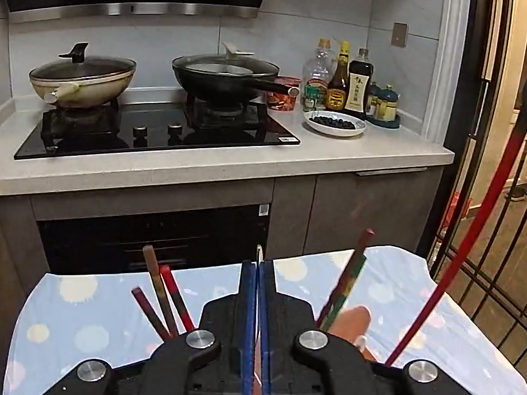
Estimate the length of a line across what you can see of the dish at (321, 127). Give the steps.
Actual size ≈ 20.0 cm
Edges: (304, 120), (365, 128)
Size in the image = √((365 - 304)² + (128 - 120)²) = 62 px
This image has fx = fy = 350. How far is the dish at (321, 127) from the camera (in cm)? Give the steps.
Depth = focal length × actual size / size in the image = 350 × 20.0 / 62 = 112.9 cm
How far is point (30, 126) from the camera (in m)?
0.934
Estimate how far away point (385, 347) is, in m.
0.434
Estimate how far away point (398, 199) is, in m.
1.069
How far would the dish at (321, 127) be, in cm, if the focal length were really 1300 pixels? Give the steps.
Depth = focal length × actual size / size in the image = 1300 × 20.0 / 62 = 419.4 cm
